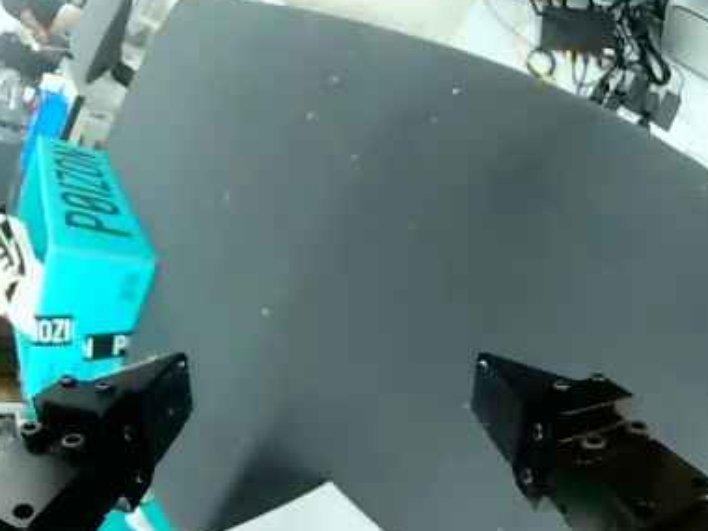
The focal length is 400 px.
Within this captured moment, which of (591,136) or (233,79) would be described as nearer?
(591,136)

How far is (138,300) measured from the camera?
0.494m

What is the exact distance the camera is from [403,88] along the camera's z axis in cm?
30.2

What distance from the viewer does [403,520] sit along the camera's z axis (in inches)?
10.44

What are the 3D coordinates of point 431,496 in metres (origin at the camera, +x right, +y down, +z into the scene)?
(0.060, 0.175, 0.257)

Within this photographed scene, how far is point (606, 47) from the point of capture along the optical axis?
707 millimetres

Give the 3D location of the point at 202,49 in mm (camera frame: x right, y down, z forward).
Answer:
(-228, -324, 498)

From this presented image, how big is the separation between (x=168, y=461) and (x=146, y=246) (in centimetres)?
30.2

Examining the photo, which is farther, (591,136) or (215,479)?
(215,479)

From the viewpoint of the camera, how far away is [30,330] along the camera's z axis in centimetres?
41.3

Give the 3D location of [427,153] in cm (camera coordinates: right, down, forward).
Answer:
(5.6, -8.4, 28.6)

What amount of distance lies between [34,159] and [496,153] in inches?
30.78

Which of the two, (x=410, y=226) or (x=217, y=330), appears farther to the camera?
(x=217, y=330)

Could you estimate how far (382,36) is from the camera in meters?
0.317

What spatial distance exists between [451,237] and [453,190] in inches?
1.32

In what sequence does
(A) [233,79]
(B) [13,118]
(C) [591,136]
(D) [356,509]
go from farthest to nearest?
1. (B) [13,118]
2. (A) [233,79]
3. (D) [356,509]
4. (C) [591,136]

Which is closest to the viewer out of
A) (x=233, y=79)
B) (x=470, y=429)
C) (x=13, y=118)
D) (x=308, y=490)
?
(x=470, y=429)

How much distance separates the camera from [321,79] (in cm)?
35.2

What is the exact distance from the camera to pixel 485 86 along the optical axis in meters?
0.262

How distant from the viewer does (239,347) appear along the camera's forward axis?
38.0 cm

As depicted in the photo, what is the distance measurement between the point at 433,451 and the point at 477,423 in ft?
0.133

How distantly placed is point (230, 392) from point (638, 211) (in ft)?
1.292

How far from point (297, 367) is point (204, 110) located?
351 millimetres
